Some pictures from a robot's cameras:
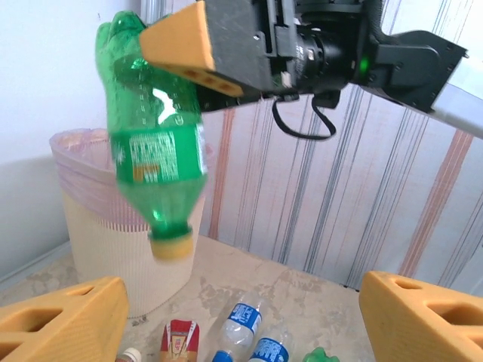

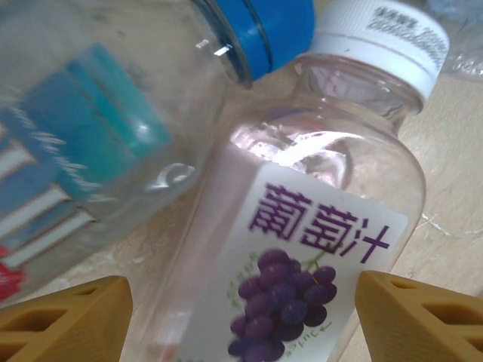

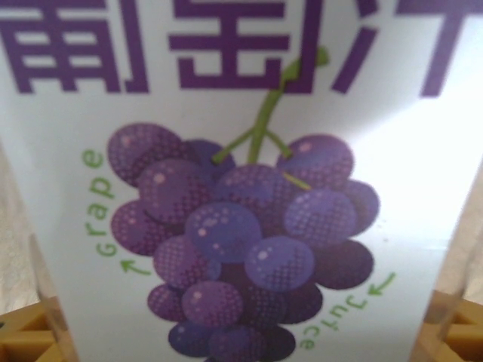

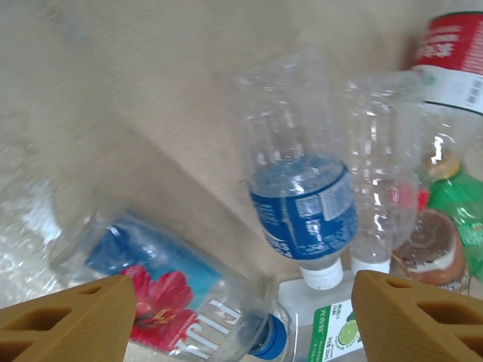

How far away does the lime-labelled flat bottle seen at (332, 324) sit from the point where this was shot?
228 millimeters.
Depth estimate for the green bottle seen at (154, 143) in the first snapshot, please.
174 millimeters.
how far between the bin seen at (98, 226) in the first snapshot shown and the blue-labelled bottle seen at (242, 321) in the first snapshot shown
290 millimeters.
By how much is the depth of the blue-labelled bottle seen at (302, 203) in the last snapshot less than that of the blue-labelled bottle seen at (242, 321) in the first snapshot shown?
346 millimeters.
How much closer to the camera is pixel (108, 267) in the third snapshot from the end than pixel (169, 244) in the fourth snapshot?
26 millimeters.
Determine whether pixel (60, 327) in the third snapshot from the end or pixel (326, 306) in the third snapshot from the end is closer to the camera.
Pixel (60, 327) in the third snapshot from the end.
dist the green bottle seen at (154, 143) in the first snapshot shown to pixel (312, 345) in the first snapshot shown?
537 millimeters.
